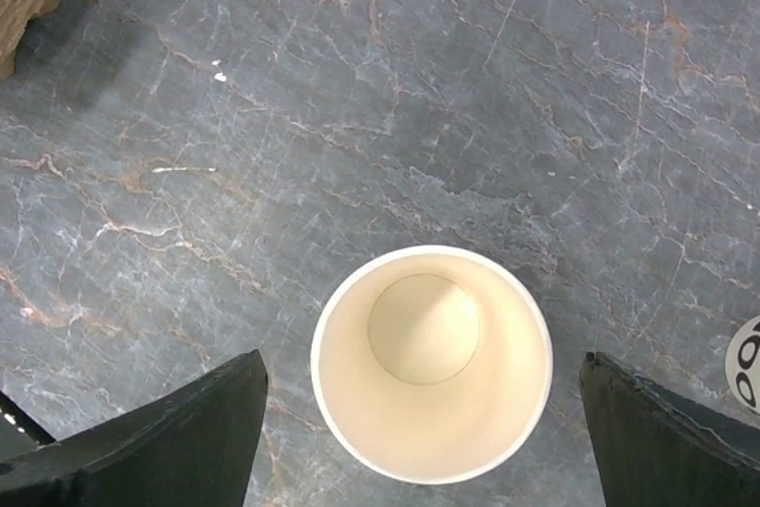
Input: Sideways adjustment for the lidless white cup at 433,344?
Output: 0.4 cm to the right
Input: Robot self-check: advance 6.8 cm in gripper direction; still short of the lidless white cup at 433,344? (Y/N)
Output: Y
